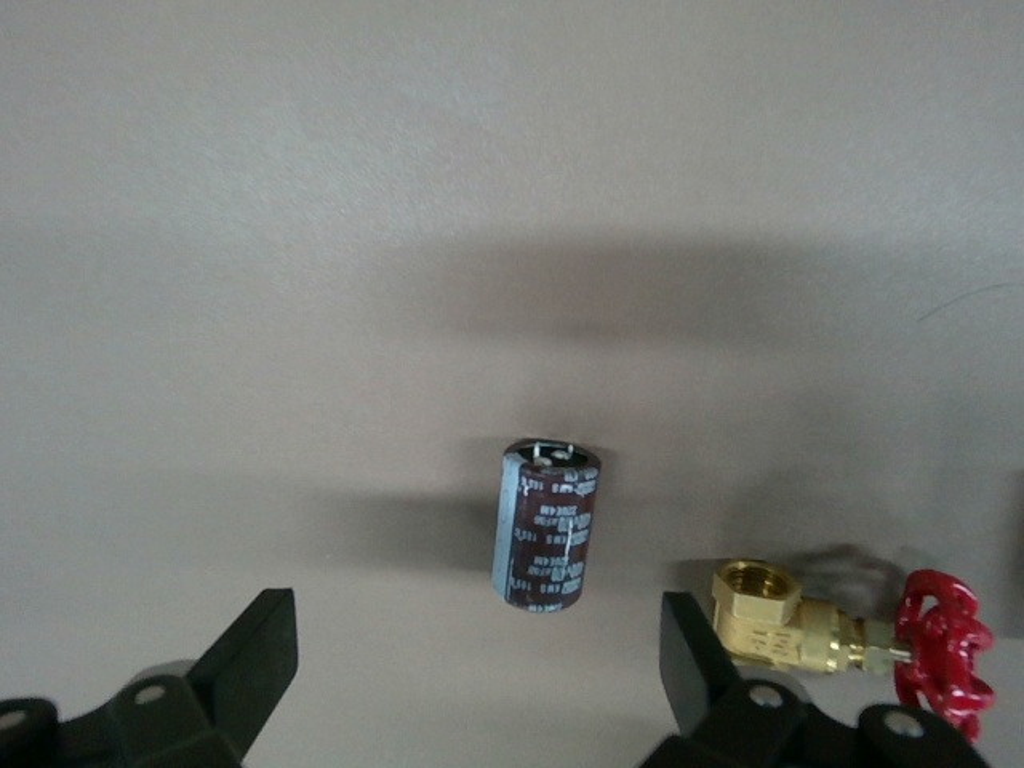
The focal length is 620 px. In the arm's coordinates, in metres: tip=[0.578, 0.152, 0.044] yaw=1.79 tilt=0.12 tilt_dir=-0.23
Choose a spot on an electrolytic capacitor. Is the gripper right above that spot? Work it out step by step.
Electrolytic capacitor: at (548, 525)
Spot straight below the gripper: (489, 570)
Offset right in the picture ≈ 0.018 m
Offset up in the picture ≈ 0.018 m
Picture right, in the arm's axes = (cos(yaw), sin(yaw)) = (cos(1.79), sin(1.79)) = (-0.217, 0.976)
Picture up, in the arm's axes = (-sin(yaw), cos(yaw)) = (-0.976, -0.217)
Move = offset right × picture right + offset up × picture up = 0.018 × (-0.217, 0.976) + 0.018 × (-0.976, -0.217) = (-0.021, 0.014) m
New position = tip + move = (0.578, 0.152) + (-0.021, 0.014) = (0.557, 0.166) m
Distance to move = √((-0.021)² + 0.014²) = 0.025 m
Lined up (within 0.02 m)? 0.025 ≥ 0.02, so no
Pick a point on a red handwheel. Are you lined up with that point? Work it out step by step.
Red handwheel: at (948, 653)
Spot straight below the gripper: (489, 570)
Offset right in the picture ≈ 0.128 m
Offset up in the picture ≈ -0.013 m
Picture right, in the arm's axes = (cos(yaw), sin(yaw)) = (cos(1.79), sin(1.79)) = (-0.217, 0.976)
Picture up, in the arm's axes = (-sin(yaw), cos(yaw)) = (-0.976, -0.217)
Move = offset right × picture right + offset up × picture up = 0.128 × (-0.217, 0.976) + (-0.013) × (-0.976, -0.217) = (-0.015, 0.128) m
New position = tip + move = (0.578, 0.152) + (-0.015, 0.128) = (0.563, 0.280) m
Distance to move = √((-0.015)² + 0.128²) = 0.129 m
Lined up (within 0.02 m)? 0.129 ≥ 0.02, so no
